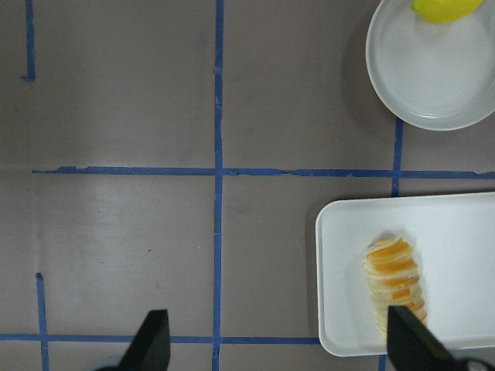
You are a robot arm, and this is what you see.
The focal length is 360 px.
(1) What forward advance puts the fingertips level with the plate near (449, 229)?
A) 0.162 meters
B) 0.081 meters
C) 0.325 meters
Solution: C)
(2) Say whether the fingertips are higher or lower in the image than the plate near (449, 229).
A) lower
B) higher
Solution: A)
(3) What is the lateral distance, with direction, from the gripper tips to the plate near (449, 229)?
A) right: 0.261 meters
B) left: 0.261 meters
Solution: A)
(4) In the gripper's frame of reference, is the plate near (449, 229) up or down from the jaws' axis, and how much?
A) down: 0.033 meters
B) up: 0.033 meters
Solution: A)
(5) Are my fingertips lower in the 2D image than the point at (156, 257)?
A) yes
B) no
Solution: A)
